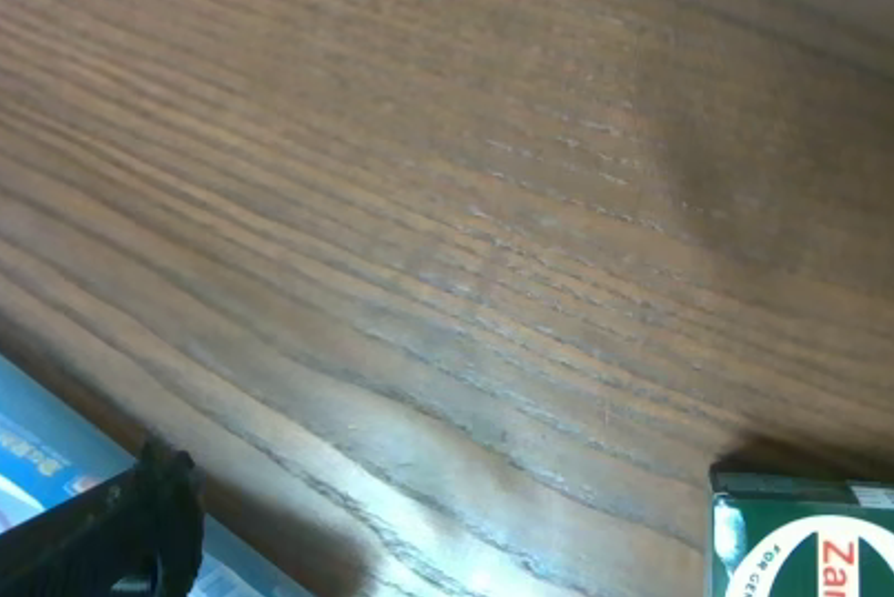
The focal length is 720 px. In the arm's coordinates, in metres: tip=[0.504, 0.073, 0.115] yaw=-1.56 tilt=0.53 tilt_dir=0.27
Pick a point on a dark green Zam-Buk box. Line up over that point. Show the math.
Dark green Zam-Buk box: at (815, 587)
Spot straight below the gripper: (616, 400)
Gap right in the picture ≈ 0.052 m
Gap up in the picture ≈ -0.042 m
Picture right, in the arm's axes = (cos(yaw), sin(yaw)) = (cos(-1.56), sin(-1.56)) = (0.011, -1.000)
Picture up, in the arm's axes = (-sin(yaw), cos(yaw)) = (1.000, 0.011)
Move = gap right · picture right + gap up · picture up = 0.052 · (0.011, -1.000) + (-0.042) · (1.000, 0.011) = (-0.041, -0.052) m
Target = tip + move = (0.504, 0.073) + (-0.041, -0.052) = (0.463, 0.021) m
Distance to move = √((-0.041)² + (-0.052)²) = 0.066 m
Already lined up (within 0.02 m)? 0.066 ≥ 0.02, so no
